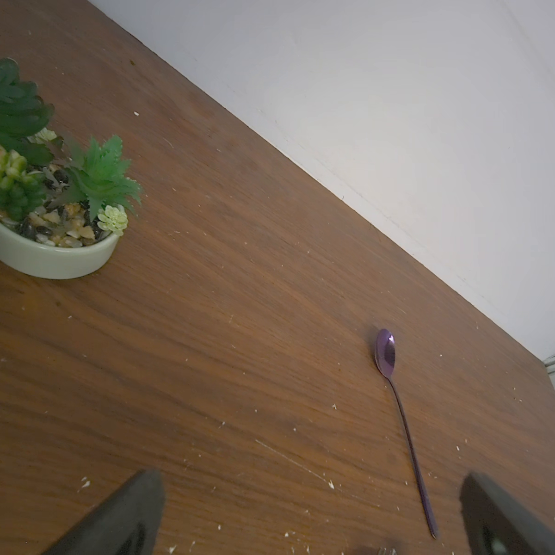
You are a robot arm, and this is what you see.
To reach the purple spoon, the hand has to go right.
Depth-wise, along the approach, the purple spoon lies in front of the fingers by 0.277 m.
